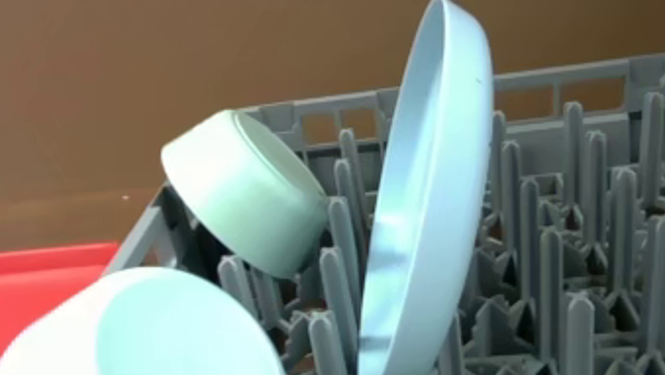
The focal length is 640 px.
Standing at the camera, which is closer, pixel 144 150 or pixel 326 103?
pixel 326 103

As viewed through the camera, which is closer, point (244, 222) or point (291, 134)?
point (244, 222)

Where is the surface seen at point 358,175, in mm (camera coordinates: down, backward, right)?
(-8, -444, 18)

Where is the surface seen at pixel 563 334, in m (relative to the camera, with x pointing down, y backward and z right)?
(0.062, -0.271, 0.098)

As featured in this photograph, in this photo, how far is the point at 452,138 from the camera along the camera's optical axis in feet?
0.694

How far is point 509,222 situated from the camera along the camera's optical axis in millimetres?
410

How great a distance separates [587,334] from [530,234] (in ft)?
0.397

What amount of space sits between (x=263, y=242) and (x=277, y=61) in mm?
253

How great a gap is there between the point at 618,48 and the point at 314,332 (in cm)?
41.4

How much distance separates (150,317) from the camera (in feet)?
0.794

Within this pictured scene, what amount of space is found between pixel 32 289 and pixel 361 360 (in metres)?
0.285

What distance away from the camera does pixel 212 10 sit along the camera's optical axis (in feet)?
1.837

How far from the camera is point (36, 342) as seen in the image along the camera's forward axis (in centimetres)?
23.2

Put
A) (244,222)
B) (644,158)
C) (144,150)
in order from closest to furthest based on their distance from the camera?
(244,222) → (644,158) → (144,150)

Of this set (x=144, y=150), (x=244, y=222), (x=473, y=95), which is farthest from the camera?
(x=144, y=150)

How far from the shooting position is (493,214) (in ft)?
1.453

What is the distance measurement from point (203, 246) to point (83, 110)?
27.9cm

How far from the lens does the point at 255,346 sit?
26.4 cm

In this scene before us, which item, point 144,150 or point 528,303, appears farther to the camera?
point 144,150

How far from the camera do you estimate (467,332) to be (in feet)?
1.211

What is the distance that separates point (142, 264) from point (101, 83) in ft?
1.018

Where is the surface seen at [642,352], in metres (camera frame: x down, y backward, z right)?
(0.085, -0.330, 0.160)

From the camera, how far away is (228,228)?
36.2 cm
